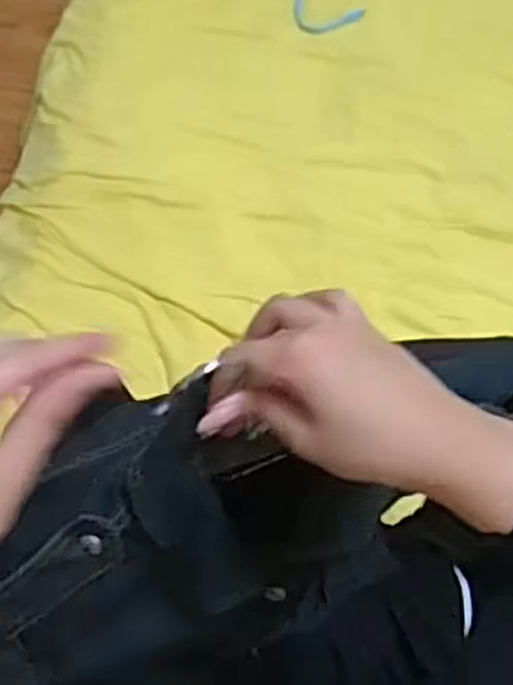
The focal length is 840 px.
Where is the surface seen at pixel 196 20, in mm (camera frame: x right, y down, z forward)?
(-86, -459, 1191)

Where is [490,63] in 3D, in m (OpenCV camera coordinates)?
(0.322, -0.386, 1.187)

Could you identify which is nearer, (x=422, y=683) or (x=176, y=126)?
(x=422, y=683)

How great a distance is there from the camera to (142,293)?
1053mm

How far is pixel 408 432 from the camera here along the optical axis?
15.05 inches

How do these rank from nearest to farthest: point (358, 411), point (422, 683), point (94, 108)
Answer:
1. point (358, 411)
2. point (422, 683)
3. point (94, 108)

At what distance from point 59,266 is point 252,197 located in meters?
0.265

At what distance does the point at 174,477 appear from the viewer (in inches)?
19.57

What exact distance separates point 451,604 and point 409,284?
0.365m

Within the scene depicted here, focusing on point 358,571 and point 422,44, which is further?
point 422,44

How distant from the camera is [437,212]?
3.356ft

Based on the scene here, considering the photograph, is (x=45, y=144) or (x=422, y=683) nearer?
(x=422, y=683)

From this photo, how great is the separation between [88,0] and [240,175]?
411 mm

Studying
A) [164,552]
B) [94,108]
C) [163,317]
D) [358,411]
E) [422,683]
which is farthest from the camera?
[94,108]

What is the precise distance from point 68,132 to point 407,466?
87.8 centimetres

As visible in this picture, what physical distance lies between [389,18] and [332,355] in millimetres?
926

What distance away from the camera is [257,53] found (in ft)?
3.762

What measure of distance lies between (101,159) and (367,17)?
0.423 m

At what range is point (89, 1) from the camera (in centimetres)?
125.4

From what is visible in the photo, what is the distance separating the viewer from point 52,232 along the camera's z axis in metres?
1.084

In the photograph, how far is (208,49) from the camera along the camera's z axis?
1.161m

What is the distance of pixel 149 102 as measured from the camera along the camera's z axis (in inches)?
44.75

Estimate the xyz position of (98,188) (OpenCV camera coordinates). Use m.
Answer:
(-0.212, -0.205, 1.107)
